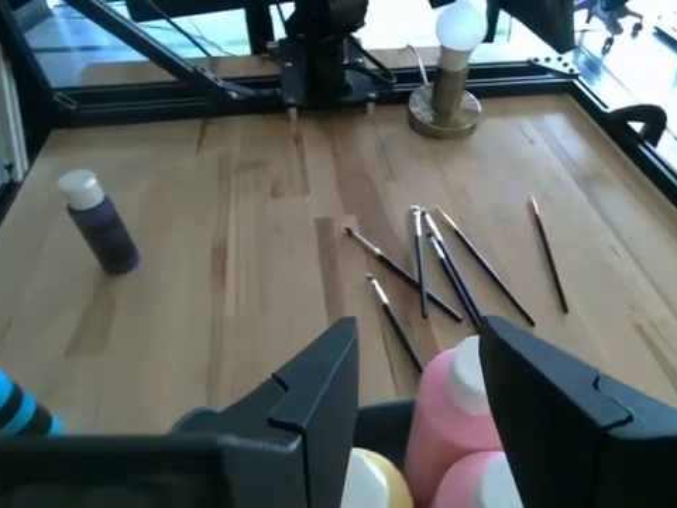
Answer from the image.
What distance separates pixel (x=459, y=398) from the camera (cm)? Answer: 18.6 cm
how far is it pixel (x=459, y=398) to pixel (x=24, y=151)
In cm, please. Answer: 58.4 cm
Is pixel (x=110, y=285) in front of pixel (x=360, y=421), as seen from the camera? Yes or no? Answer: no
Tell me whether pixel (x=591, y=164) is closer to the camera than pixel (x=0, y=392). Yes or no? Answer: no
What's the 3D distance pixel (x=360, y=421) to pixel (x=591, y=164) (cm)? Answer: 44.5 cm
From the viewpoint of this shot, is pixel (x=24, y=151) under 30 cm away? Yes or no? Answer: no
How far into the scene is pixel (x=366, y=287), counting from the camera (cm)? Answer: 42.2 cm
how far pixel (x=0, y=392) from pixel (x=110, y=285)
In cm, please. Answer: 15.5 cm
